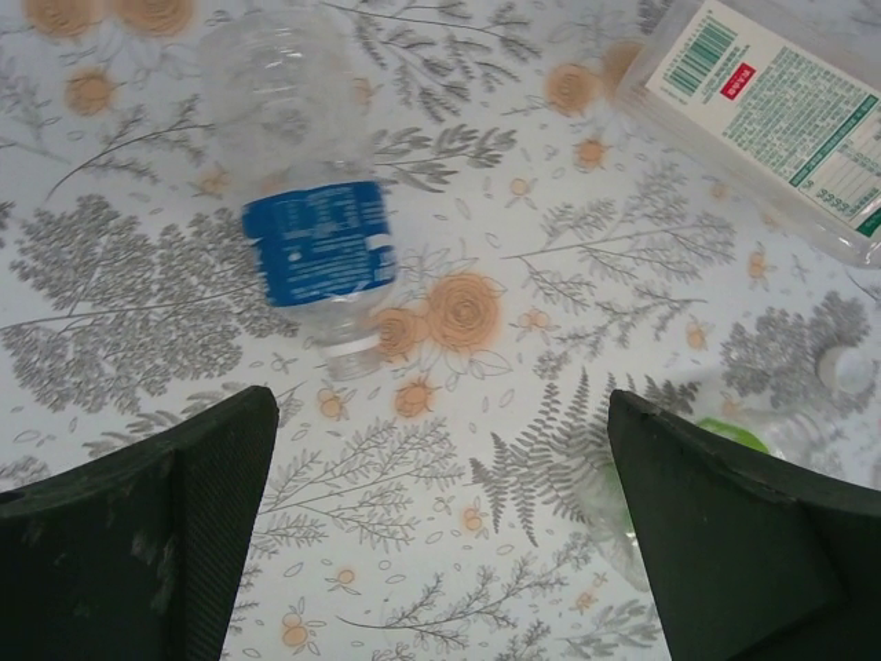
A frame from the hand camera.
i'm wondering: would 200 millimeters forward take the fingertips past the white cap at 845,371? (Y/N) Y
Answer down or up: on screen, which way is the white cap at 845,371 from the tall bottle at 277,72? down
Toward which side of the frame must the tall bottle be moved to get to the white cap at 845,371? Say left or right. right
